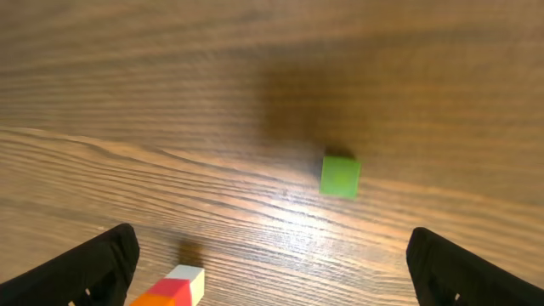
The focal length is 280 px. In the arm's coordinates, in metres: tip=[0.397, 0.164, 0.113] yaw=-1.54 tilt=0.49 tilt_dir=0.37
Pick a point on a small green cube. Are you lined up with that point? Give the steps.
Small green cube: at (340, 176)
Spot straight below the gripper: (300, 187)
Offset right in the image ≈ 0.029 m
Offset up in the image ≈ 0.013 m
Image right, in the arm's axes = (cos(yaw), sin(yaw)) = (cos(-1.54), sin(-1.54)) = (0.031, -1.000)
Image up, in the arm's axes = (-sin(yaw), cos(yaw)) = (1.000, 0.031)
Move = offset right × image right + offset up × image up = 0.029 × (0.031, -1.000) + 0.013 × (1.000, 0.031) = (0.014, -0.029) m
New position = tip + move = (0.397, 0.164) + (0.014, -0.029) = (0.411, 0.135) m
Distance to move = √(0.014² + (-0.029)²) = 0.032 m
Lined up (within 0.02 m)? 0.032 ≥ 0.02, so no
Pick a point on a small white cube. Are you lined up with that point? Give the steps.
Small white cube: at (197, 286)
Spot straight below the gripper: (300, 187)
Offset right in the image ≈ -0.083 m
Offset up in the image ≈ -0.087 m
Image right, in the arm's axes = (cos(yaw), sin(yaw)) = (cos(-1.54), sin(-1.54)) = (0.031, -1.000)
Image up, in the arm's axes = (-sin(yaw), cos(yaw)) = (1.000, 0.031)
Move = offset right × image right + offset up × image up = -0.083 × (0.031, -1.000) + (-0.087) × (1.000, 0.031) = (-0.090, 0.080) m
New position = tip + move = (0.397, 0.164) + (-0.090, 0.080) = (0.307, 0.244) m
Distance to move = √((-0.090)² + 0.080²) = 0.120 m
Lined up (within 0.02 m)? 0.120 ≥ 0.02, so no
